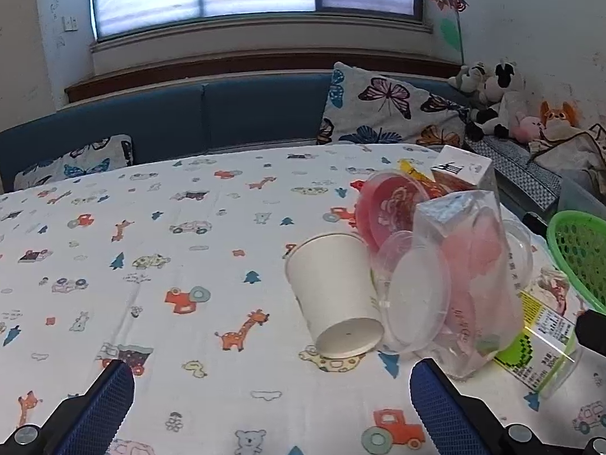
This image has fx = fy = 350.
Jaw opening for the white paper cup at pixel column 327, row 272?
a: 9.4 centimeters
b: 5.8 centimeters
b: 5.8 centimeters
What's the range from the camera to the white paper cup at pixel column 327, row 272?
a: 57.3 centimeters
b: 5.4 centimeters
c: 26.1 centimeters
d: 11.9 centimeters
c: 26.1 centimeters
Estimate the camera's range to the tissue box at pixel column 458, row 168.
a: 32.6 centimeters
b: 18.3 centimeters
a: 32.6 centimeters
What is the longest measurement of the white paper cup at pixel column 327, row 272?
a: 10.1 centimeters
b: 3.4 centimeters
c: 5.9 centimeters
a: 10.1 centimeters
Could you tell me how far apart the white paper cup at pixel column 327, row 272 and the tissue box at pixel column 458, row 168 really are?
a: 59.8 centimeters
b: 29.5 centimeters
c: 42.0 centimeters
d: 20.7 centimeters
d: 20.7 centimeters
